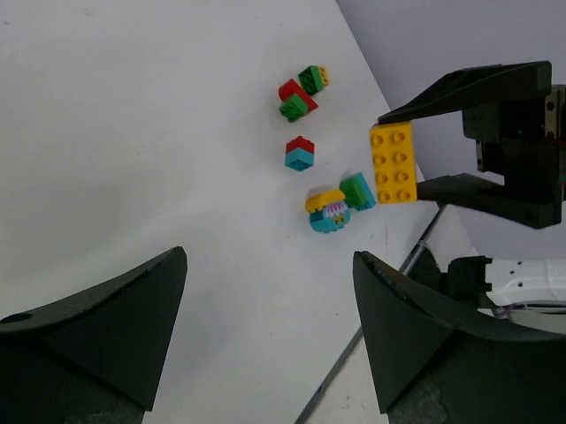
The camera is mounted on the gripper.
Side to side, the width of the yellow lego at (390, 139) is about 1.2 inches.
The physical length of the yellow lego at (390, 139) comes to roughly 2.6 inches.
